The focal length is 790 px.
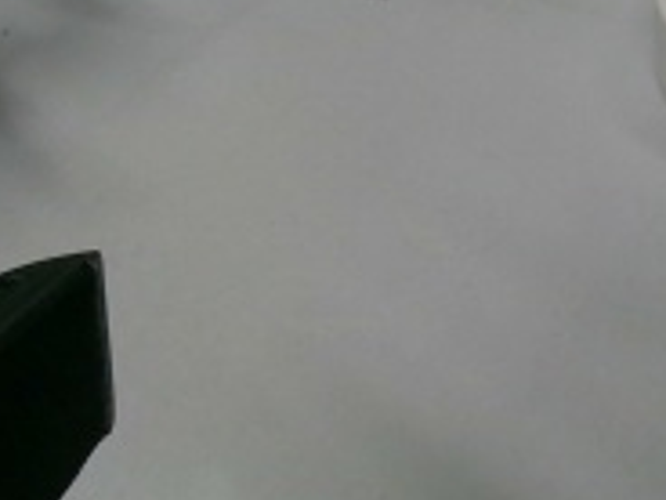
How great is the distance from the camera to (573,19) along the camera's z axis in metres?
0.26

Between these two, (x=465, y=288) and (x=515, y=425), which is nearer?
(x=515, y=425)

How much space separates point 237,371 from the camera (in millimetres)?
219

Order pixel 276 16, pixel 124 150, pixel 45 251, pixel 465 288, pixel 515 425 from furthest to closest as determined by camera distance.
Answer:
1. pixel 276 16
2. pixel 124 150
3. pixel 45 251
4. pixel 465 288
5. pixel 515 425

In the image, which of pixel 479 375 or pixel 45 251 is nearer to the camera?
pixel 479 375

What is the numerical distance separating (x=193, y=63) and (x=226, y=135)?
54mm

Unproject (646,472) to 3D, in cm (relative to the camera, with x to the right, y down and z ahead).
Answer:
(6.6, 4.7, 16.3)

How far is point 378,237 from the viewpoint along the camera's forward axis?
23.1 centimetres

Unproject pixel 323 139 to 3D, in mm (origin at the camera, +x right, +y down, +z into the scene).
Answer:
(-3, -37, 266)

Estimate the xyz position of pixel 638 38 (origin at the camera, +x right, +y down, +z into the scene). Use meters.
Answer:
(0.098, -0.068, 0.242)

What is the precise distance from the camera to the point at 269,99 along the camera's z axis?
0.955ft

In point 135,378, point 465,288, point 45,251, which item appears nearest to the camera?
point 465,288

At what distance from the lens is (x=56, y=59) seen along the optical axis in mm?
365

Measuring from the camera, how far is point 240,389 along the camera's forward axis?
21.6 cm

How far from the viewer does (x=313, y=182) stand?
0.26 m

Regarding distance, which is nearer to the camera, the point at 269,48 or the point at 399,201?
the point at 399,201

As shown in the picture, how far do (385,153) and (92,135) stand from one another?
12.9 cm

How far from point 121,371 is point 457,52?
151mm

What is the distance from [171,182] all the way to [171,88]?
56 millimetres

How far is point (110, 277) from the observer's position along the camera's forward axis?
26.2 centimetres

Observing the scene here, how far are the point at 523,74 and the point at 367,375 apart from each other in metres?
0.12

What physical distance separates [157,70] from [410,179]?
0.465 feet

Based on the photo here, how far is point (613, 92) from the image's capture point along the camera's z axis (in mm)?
233
